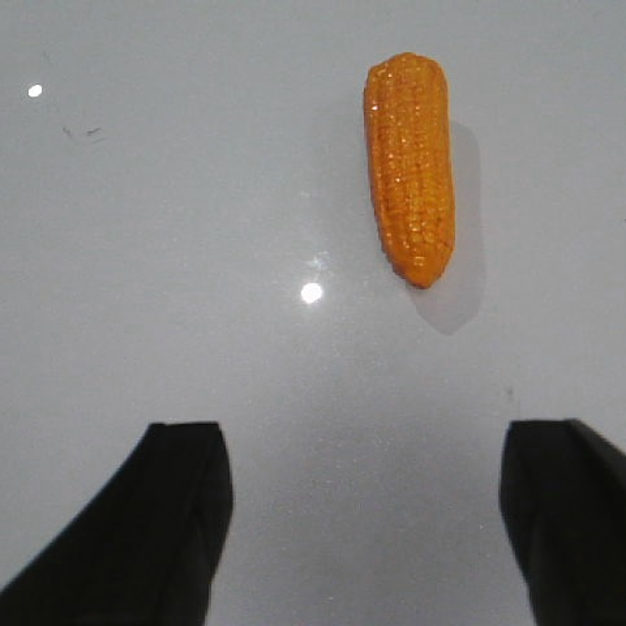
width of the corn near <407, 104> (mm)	40
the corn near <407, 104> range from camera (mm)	330
